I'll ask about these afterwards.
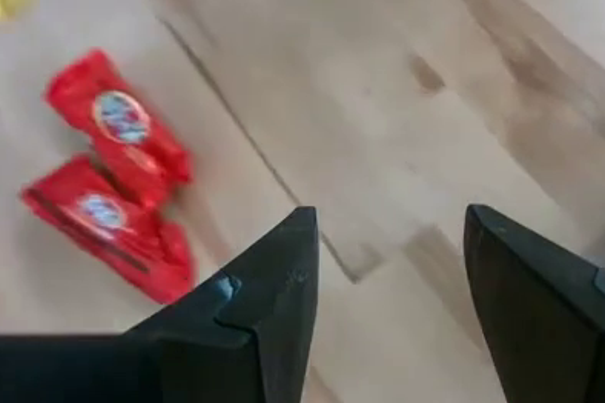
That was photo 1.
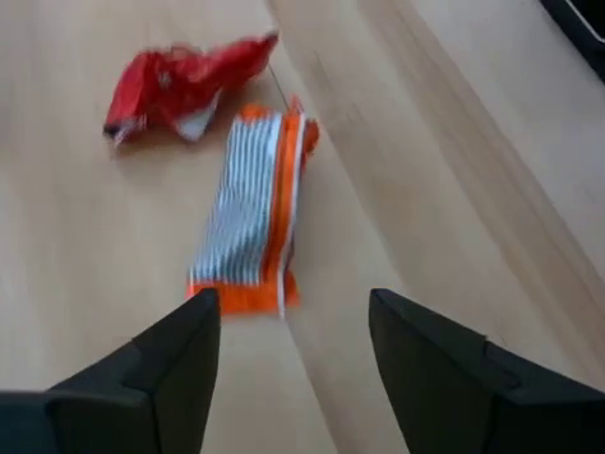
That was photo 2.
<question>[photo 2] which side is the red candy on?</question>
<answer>Left</answer>
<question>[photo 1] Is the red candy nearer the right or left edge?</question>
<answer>Left</answer>
